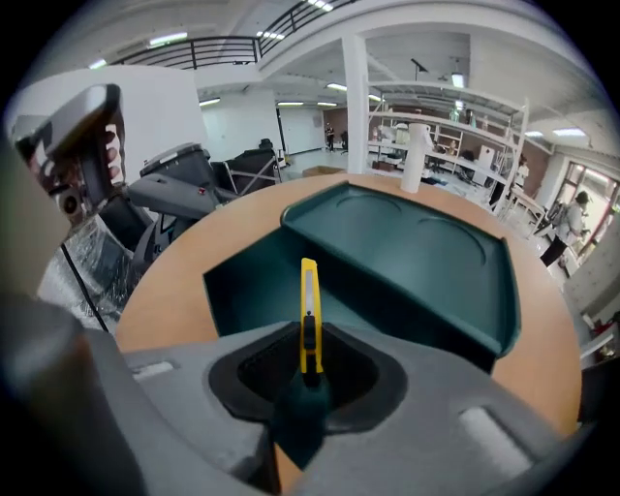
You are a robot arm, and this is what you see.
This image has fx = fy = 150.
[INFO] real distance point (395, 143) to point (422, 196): 193.5 centimetres
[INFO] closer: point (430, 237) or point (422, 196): Point (430, 237)
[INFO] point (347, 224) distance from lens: 15.4 centimetres
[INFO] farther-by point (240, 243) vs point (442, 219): 12.1 centimetres
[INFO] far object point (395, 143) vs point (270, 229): Point (395, 143)
